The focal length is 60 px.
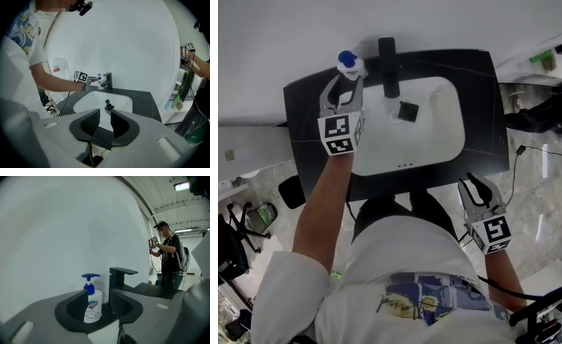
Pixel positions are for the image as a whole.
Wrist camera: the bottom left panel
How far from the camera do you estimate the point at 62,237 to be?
14.3 cm

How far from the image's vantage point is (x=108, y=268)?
0.810 ft

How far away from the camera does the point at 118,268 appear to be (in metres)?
0.187

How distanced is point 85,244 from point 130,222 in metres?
0.428

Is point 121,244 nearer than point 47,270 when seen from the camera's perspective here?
No

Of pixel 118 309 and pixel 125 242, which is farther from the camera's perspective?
pixel 125 242

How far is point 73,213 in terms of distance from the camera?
159 mm

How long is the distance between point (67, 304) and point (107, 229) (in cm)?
29.2

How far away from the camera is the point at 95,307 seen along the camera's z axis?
0.422 feet

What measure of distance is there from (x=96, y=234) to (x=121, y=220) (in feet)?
0.806

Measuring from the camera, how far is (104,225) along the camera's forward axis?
242 mm

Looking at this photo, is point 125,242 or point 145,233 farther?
point 145,233

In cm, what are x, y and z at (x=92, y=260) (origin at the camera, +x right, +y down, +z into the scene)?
(-4.6, 0.0, 20.4)

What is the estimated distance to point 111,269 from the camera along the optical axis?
0.201m

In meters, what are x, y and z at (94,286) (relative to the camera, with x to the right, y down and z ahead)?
(-0.040, 0.106, 0.208)

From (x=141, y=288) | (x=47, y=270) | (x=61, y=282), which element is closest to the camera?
(x=47, y=270)

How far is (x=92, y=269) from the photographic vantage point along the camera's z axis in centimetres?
20.5

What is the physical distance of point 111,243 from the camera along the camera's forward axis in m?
0.263

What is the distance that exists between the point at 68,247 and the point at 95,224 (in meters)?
0.148

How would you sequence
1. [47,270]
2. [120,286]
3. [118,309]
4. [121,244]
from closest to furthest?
[118,309], [47,270], [120,286], [121,244]

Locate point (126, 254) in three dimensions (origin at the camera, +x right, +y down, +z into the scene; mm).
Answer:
(132, -34, 332)

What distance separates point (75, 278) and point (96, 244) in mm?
150

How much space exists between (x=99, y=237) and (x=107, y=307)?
300mm
